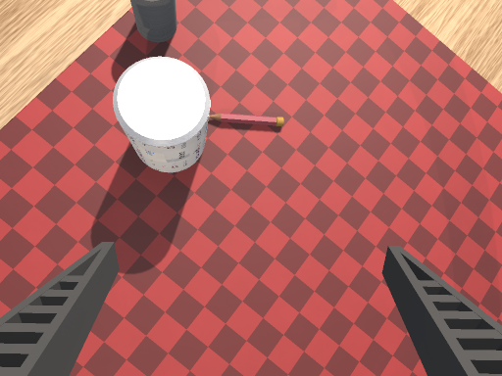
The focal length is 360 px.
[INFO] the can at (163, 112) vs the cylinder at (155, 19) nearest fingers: The can
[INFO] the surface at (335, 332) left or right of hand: Right
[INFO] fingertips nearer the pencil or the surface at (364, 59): The pencil
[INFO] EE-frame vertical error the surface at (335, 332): 22.0 cm down
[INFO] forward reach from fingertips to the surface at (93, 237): 18.2 cm
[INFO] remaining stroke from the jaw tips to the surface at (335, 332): 15.9 cm
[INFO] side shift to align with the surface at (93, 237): 15.7 cm to the left
